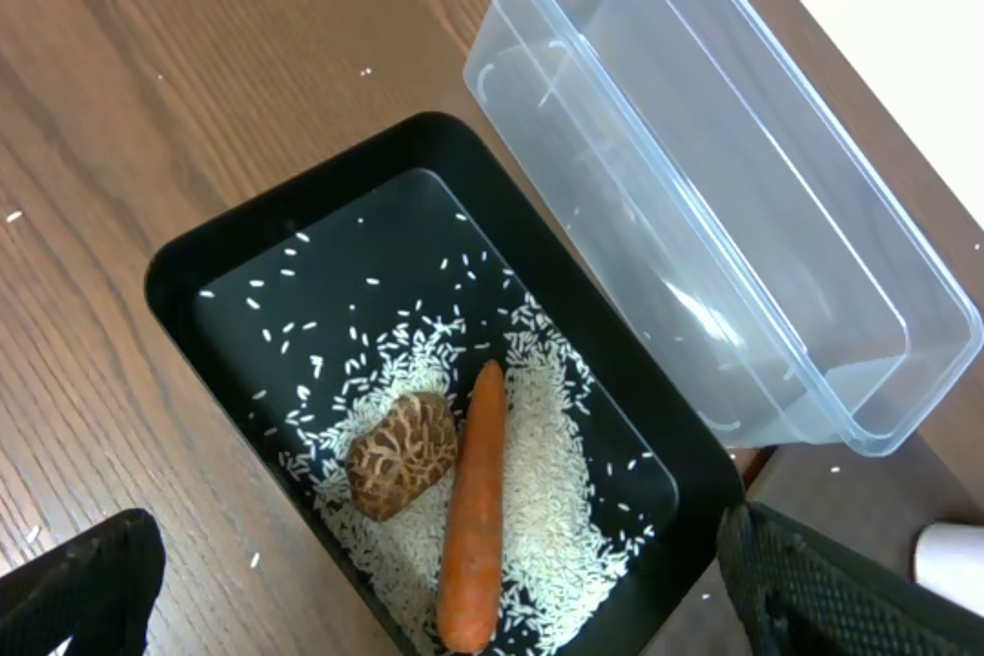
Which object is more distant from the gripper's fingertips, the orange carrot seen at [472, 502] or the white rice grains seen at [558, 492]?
the white rice grains
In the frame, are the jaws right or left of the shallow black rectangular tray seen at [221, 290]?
right
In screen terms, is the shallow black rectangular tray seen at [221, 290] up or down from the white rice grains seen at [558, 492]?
up
